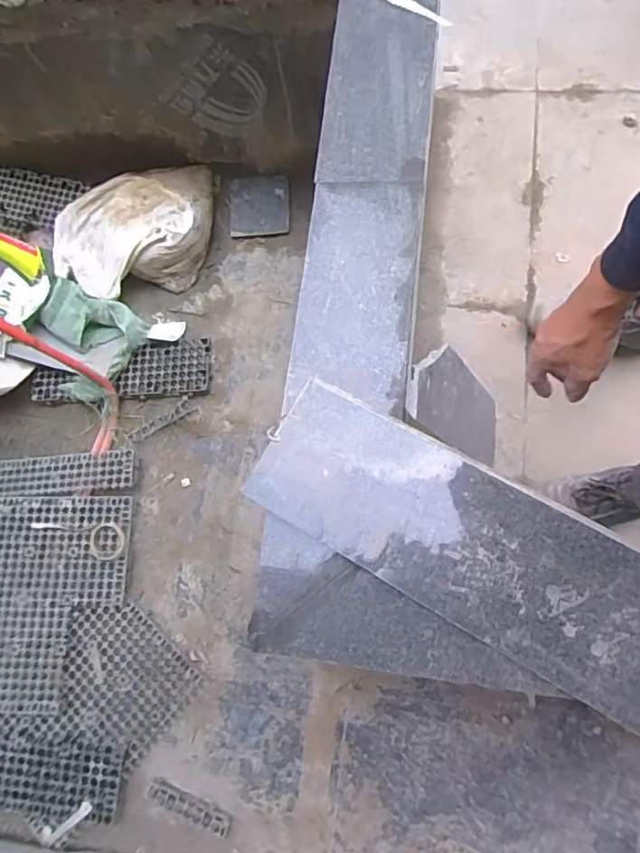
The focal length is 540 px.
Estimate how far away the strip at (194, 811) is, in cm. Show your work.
Opposite edges: (148, 786), (230, 827)
Real size ≈ 19.8 cm
Apparent size = √((230 - 148)² + (827 - 786)²) = 92 px
Distance from the camera = focal length × real size / apparent size = 540 × 19.8 / 92 = 116.2 cm
